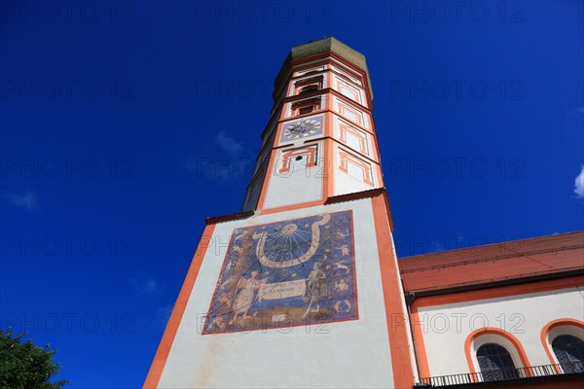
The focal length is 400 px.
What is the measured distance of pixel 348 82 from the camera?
18.0m

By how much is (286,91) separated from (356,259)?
10.9m

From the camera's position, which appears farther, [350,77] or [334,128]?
[350,77]

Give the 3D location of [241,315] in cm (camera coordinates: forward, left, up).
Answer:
(784, 97, -235)

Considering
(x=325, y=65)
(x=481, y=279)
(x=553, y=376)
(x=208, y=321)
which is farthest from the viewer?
(x=325, y=65)

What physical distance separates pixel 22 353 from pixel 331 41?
1774cm

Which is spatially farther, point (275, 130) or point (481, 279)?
point (275, 130)

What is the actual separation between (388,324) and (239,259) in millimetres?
3808

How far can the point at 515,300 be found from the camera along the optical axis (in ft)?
30.4

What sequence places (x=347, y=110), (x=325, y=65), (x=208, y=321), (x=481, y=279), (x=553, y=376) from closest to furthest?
(x=553, y=376)
(x=208, y=321)
(x=481, y=279)
(x=347, y=110)
(x=325, y=65)

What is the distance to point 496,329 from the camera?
8.84m

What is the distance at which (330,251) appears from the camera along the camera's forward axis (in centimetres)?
865

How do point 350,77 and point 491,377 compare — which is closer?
point 491,377

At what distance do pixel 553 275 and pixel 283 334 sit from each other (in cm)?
654

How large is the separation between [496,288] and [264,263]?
18.3 feet

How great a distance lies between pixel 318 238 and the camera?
912 centimetres

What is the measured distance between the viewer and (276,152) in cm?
1313

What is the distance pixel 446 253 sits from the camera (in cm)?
1374

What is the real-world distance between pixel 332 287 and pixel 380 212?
2.42 meters

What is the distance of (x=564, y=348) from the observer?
8.37 metres

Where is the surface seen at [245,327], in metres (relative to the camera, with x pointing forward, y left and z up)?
(7.58, 0.87, -2.49)

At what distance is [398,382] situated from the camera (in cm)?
600

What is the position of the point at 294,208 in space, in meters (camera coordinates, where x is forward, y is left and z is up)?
(10.37, -0.06, -0.36)
